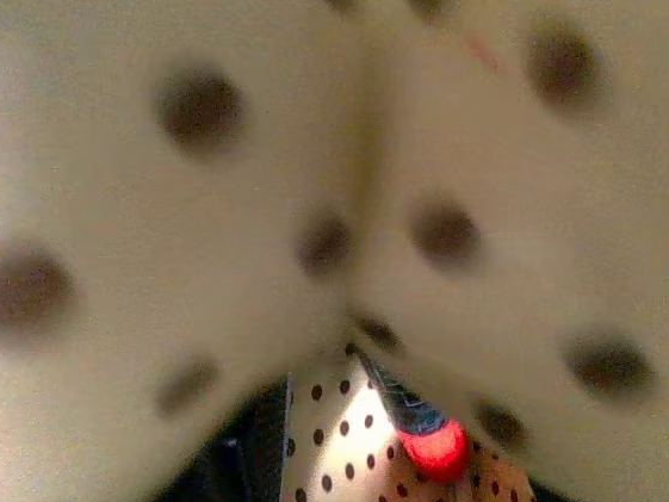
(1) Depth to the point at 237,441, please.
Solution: 6.0 cm
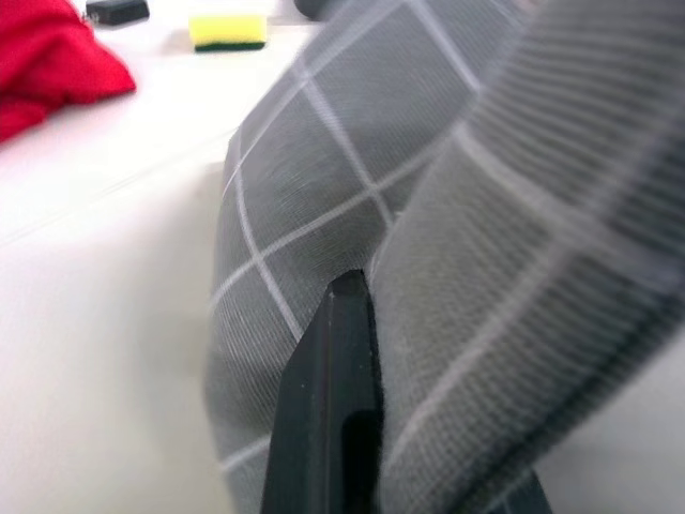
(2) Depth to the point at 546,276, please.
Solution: 5.6 cm
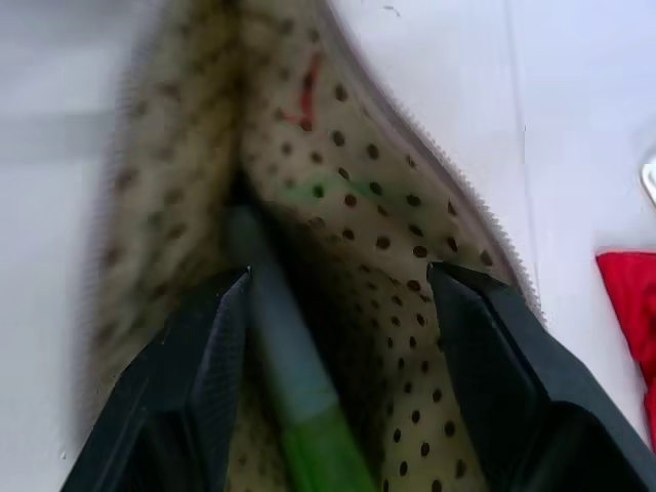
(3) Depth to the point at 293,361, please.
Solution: 13.5 cm
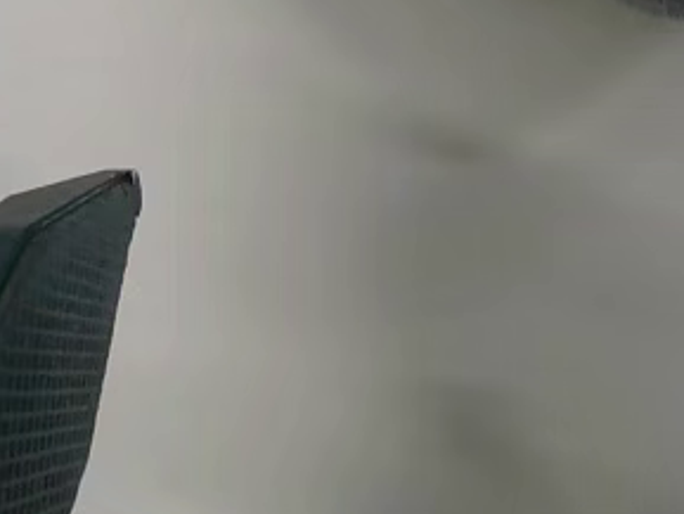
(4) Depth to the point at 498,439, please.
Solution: 12.1 cm
